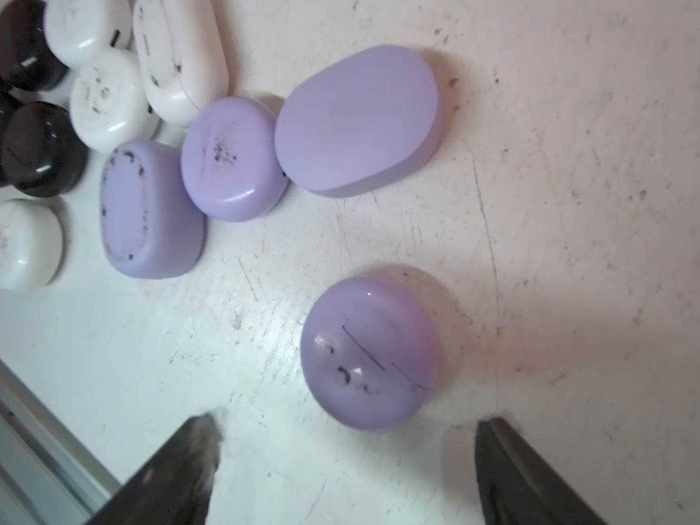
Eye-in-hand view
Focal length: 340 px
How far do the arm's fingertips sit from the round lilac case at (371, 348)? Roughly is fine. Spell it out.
three centimetres
